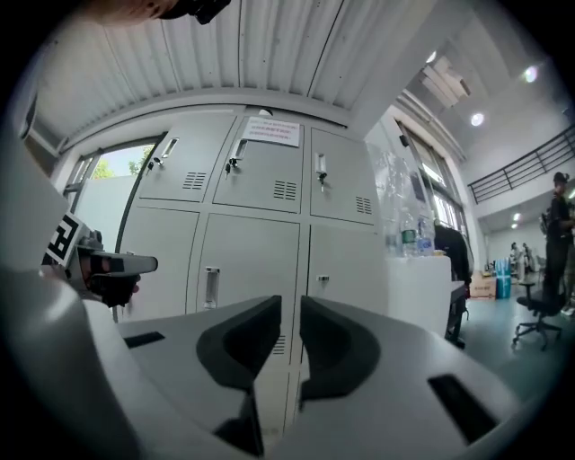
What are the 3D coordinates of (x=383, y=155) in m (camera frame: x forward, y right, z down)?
(0.656, 0.555, -0.441)

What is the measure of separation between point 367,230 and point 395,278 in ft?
0.71

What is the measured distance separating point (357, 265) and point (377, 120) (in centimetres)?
156.1

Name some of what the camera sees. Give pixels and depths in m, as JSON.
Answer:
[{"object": "lockers", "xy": [251, 242], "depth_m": 0.355}]

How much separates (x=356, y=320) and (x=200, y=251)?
0.38 m

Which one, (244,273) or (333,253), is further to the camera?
(333,253)

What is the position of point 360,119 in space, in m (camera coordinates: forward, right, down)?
(1.087, 0.736, -1.144)

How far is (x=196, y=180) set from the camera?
36.5 cm

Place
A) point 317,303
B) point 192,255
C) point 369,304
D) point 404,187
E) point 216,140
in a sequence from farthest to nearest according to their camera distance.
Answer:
point 404,187, point 216,140, point 369,304, point 192,255, point 317,303

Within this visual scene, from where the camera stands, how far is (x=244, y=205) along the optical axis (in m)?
0.38

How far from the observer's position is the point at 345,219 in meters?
0.43

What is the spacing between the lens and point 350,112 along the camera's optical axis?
1.18 meters

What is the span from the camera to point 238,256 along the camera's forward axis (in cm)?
34.0

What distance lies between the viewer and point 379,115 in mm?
970

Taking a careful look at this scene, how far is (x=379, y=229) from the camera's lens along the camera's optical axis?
0.45m

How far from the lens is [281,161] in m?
0.44

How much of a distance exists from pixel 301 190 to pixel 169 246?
429 mm

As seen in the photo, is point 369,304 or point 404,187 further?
point 404,187
